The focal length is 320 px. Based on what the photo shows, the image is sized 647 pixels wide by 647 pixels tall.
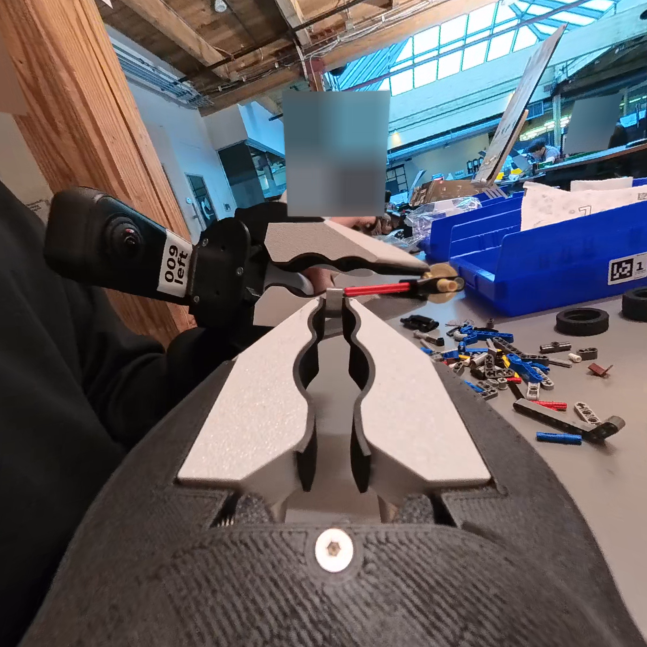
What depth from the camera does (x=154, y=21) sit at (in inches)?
126.47

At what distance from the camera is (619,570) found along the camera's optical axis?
0.427 ft

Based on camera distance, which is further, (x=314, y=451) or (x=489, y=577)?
(x=314, y=451)

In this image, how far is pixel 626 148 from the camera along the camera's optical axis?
237.4 centimetres

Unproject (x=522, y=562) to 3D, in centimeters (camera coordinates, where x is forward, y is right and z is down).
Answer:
(4.7, 3.0, 3.6)

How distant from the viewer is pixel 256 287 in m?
0.211

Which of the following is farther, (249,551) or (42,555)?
(42,555)

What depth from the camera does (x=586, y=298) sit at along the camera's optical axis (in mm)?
366

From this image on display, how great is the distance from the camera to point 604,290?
0.360m

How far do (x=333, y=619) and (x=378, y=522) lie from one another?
0.539ft

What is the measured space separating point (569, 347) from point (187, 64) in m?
5.765

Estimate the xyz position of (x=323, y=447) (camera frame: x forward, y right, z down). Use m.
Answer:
(0.259, 0.001, 0.103)

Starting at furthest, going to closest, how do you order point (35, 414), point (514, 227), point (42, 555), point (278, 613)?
point (514, 227), point (35, 414), point (42, 555), point (278, 613)

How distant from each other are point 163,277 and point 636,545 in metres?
0.279

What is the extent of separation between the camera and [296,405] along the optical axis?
3.14 inches

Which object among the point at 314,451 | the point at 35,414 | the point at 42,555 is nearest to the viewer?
the point at 314,451

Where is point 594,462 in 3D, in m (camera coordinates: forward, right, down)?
(0.179, 0.159, 0.081)

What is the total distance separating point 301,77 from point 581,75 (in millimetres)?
4104

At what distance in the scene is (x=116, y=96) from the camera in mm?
718

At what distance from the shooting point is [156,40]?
12.504ft

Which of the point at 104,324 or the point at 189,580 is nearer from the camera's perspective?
the point at 189,580

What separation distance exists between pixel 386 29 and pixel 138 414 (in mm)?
5757
